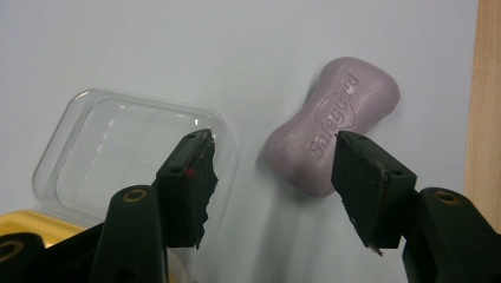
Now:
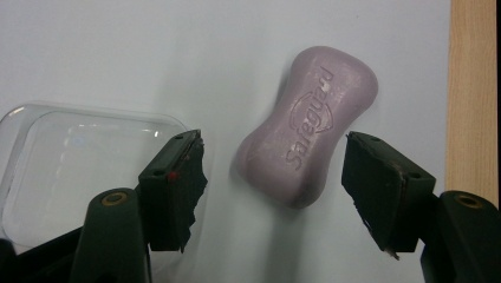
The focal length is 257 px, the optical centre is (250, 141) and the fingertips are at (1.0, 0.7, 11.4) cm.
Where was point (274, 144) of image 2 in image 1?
[300, 135]
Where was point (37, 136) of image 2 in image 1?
[94, 117]
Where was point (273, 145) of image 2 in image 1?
[299, 136]
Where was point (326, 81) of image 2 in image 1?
[351, 85]
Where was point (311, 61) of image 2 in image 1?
[339, 68]
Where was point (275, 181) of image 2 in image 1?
[298, 168]
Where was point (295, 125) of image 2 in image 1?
[320, 120]
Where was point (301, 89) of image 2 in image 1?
[328, 90]
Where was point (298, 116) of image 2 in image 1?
[323, 113]
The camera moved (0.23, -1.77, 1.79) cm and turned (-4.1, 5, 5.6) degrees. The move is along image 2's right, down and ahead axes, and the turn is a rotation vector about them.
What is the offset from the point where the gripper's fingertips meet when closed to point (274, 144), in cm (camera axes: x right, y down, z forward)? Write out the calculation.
In image 1: (300, 135)
Lens distortion: small
With the camera's turn undone = (300, 135) rotated by (4.1, -5, -5.6) degrees = (276, 113)
Shift in y = 113 − 144 = -31 px
Pixels from centre = 113 − 141 = -28 px
Depth = (focal length × move down − pixels from centre × move ahead) ÷ shift = (257 × (-1.77) − (-28) × 1.79) ÷ (-31) = (-454.89 − (-50.12)) ÷ (-31) = -404.77 ÷ (-31) = 13.1 cm
Right of the camera = (x − centre x) × depth ÷ focal length = (274 − 250) × 13.1 ÷ 257 = 1.2 cm
Down from the camera = (y − centre y) × depth ÷ focal length = (144 − 141) × 13.1 ÷ 257 = 0.2 cm
From the fingertips = (right, down, depth) − fingertips = (1.2, 0.2, 13.1) − (1.0, 0.7, 11.4) = (0.2, -0.5, 1.7) cm
Between the fingers? no
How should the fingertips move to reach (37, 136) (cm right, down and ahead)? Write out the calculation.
In image 1: (94, 117)
Lens distortion: small
With the camera's turn undone = (94, 117) rotated by (4.1, -5, -5.6) degrees = (58, 114)
Shift in y = 114 − 136 = -22 px
Pixels from centre = 114 − 141 = -27 px
Depth = (focal length × move down − pixels from centre × move ahead) ÷ shift = (257 × (-1.77) − (-27) × 1.79) ÷ (-22) = (-454.89 − (-48.33)) ÷ (-22) = -406.56 ÷ (-22) = 18.5 cm
Right of the camera ≈ -15.5 cm
Down from the camera ≈ -0.4 cm
From the fingertips = (right, down, depth) − fingertips = (-15.5, -0.4, 18.5) − (1.0, 0.7, 11.4) = (-16.5, -1.1, 7.1) cm
Between the fingers? no
